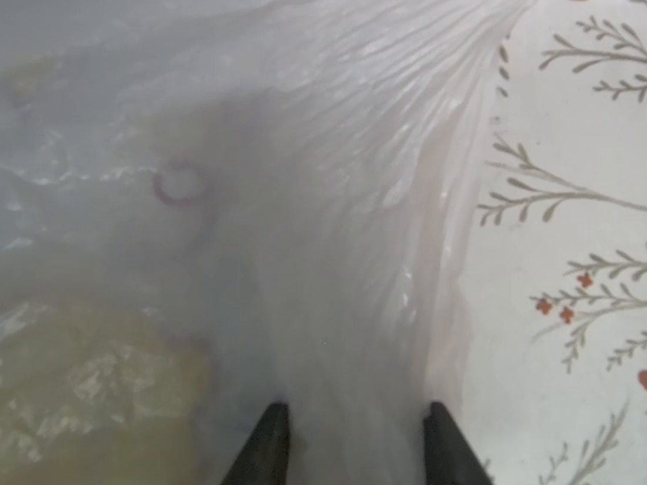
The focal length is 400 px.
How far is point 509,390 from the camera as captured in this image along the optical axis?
4.13 inches

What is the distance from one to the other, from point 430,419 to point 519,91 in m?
0.082

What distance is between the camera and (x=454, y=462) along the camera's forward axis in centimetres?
7.7

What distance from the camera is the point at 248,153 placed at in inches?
3.93

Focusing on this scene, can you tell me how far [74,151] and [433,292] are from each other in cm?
9.5

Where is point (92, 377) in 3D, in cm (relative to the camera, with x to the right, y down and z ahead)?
(-5.4, 2.9, 10.1)

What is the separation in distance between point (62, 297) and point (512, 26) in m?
0.133

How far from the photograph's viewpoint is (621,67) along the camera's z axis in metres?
0.102

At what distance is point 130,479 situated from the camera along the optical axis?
0.336 feet

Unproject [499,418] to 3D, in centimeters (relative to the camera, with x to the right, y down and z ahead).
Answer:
(4.6, 4.2, 10.5)

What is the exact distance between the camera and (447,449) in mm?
80

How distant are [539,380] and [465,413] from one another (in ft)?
0.071

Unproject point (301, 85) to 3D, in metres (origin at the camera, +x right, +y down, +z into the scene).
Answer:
(-0.005, -0.038, 0.099)

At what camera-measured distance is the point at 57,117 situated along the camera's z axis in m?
0.100

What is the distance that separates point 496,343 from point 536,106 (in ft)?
0.201

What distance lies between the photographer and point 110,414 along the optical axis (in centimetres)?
10.1

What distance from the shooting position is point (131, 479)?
102 mm

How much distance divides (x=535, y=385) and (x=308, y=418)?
6.0cm
